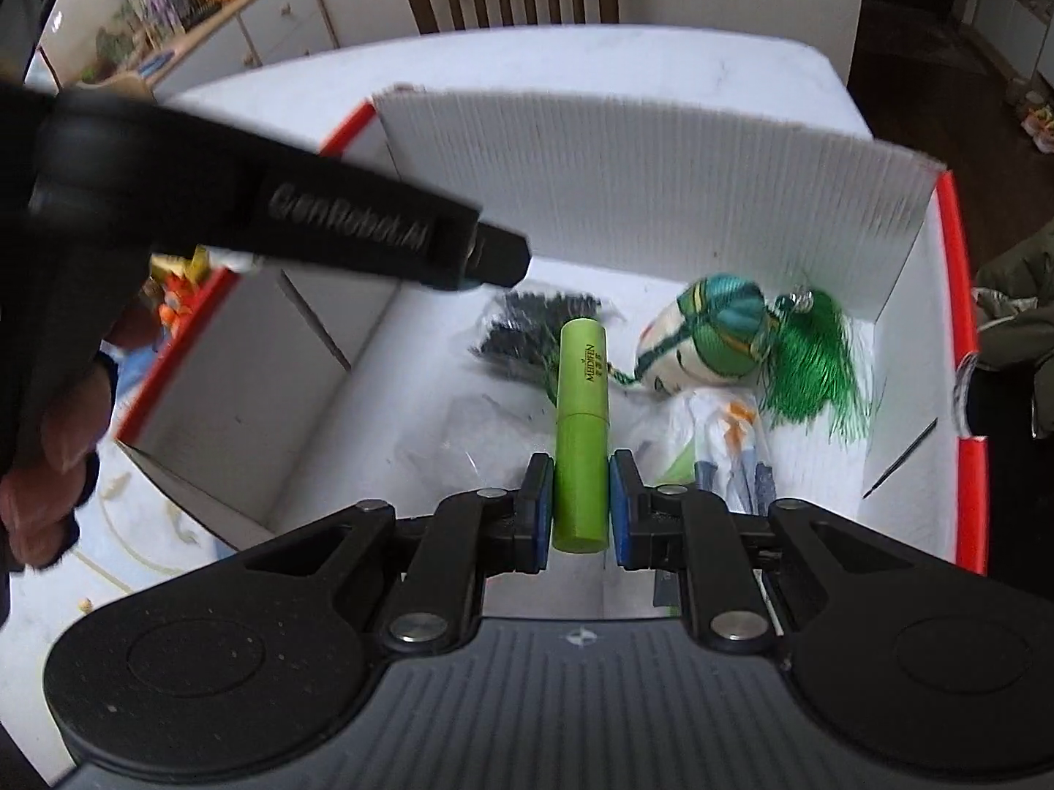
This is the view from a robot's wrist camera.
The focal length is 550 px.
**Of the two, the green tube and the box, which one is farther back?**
The box

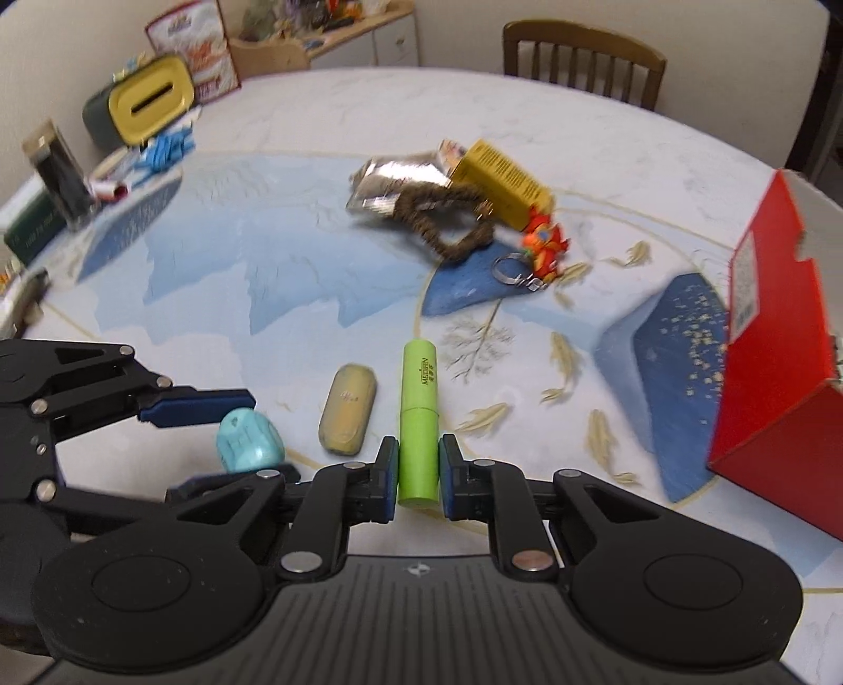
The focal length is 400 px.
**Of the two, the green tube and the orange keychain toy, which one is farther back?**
The orange keychain toy

